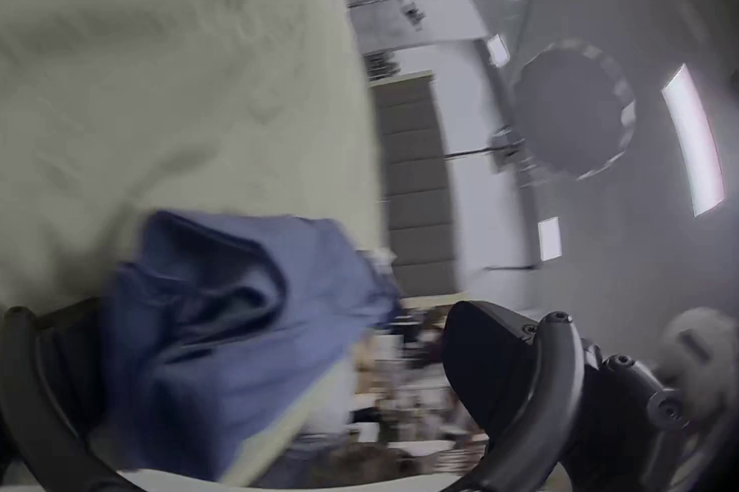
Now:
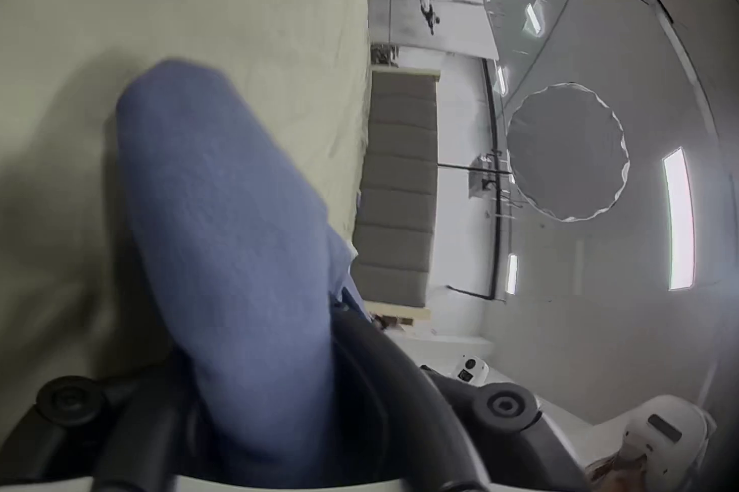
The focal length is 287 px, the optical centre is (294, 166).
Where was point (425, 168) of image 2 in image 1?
[438, 164]
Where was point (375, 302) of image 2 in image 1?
[420, 297]
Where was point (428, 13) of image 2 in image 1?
[410, 12]
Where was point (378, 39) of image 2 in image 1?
[370, 49]
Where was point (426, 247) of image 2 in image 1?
[455, 237]
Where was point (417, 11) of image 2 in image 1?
[400, 13]
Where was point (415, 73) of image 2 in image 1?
[410, 79]
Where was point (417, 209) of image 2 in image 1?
[440, 205]
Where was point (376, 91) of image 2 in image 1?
[379, 105]
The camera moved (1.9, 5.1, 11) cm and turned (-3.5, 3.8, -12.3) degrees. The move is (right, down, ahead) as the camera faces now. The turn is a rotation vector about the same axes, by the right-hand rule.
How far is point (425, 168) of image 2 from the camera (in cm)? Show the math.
In image 1: (438, 164)
Lens distortion: too large to triangulate
Depth: about 118.5 cm
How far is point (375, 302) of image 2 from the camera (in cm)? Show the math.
In image 1: (420, 297)
Lens distortion: too large to triangulate
Depth: about 106.0 cm
